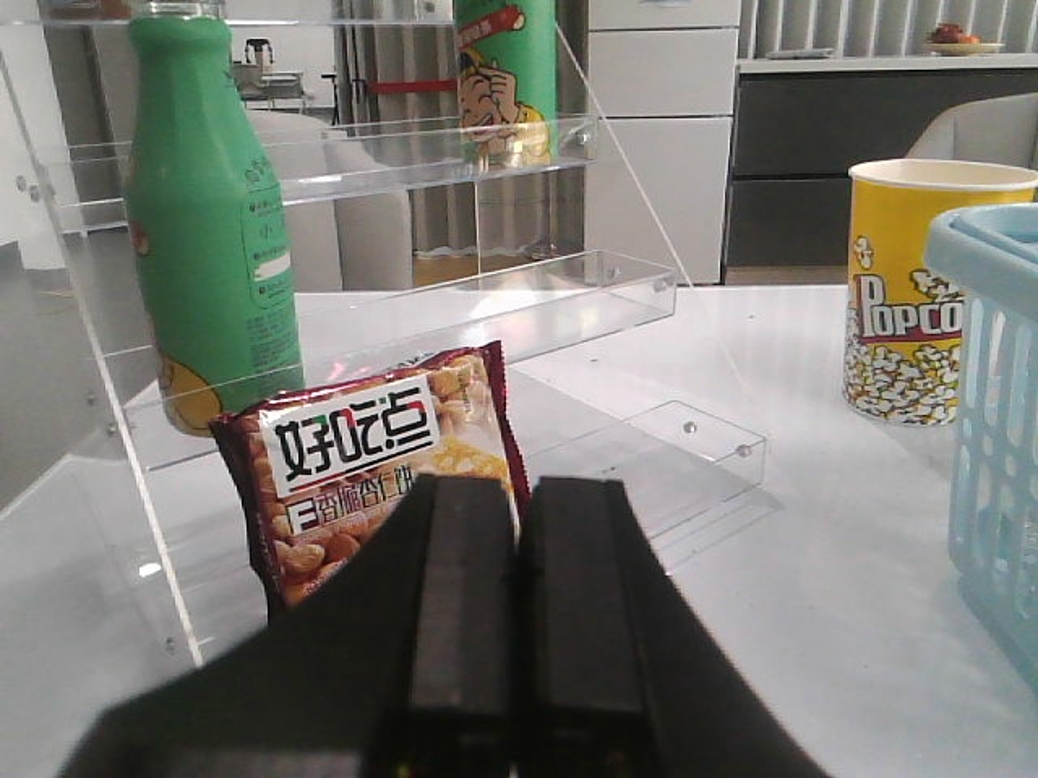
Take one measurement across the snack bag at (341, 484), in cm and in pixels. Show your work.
Physical size ~ 13.2 cm
Opposite edges: (246, 513), (513, 434)
Size in pixels = sqrt((513 - 246)**2 + (513 - 434)**2) = 278 px
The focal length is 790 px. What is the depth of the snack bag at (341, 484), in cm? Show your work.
Distance = focal length * physical size / size in pixels = 790 * 13.2 / 278 = 37.5 cm
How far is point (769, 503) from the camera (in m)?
0.492
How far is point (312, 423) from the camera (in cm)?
34.0
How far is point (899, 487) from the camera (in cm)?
50.7
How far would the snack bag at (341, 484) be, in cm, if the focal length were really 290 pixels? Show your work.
Distance = focal length * physical size / size in pixels = 290 * 13.2 / 278 = 13.8 cm
